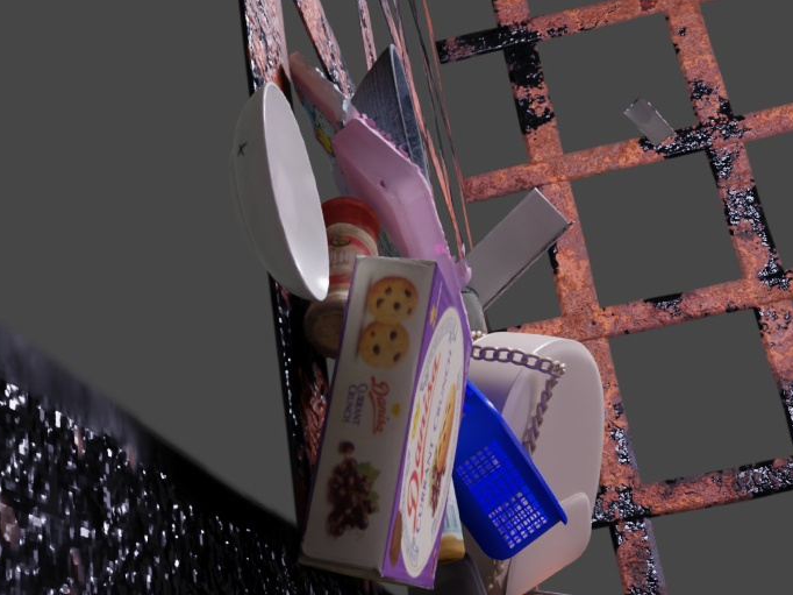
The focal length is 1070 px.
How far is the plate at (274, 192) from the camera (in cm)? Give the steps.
Edge pixels: (256, 90), (313, 301)
Physical span ≈ 10.2 cm
Span in pixels = √((313 - 256)² + (301 - 90)²) = 219 px
Depth = focal length × physical span / span in pixels = 1070 × 10.2 / 219 = 49.8 cm
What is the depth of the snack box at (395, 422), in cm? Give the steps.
Edge pixels: (422, 260), (367, 580)
Physical span ≈ 16.3 cm
Span in pixels = √((422 - 367)² + (580 - 260)²) = 325 px
Depth = focal length × physical span / span in pixels = 1070 × 16.3 / 325 = 53.7 cm
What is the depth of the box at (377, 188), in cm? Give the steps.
Edge pixels: (292, 54), (468, 345)
Physical span ≈ 22.7 cm
Span in pixels = √((468 - 292)² + (345 - 54)²) = 340 px
Depth = focal length × physical span / span in pixels = 1070 × 22.7 / 340 = 71.4 cm
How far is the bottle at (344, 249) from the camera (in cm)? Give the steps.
Edge pixels: (356, 198), (330, 359)
Physical span ≈ 9.2 cm
Span in pixels = √((356 - 330)² + (359 - 198)²) = 163 px
Depth = focal length × physical span / span in pixels = 1070 × 9.2 / 163 = 60.4 cm
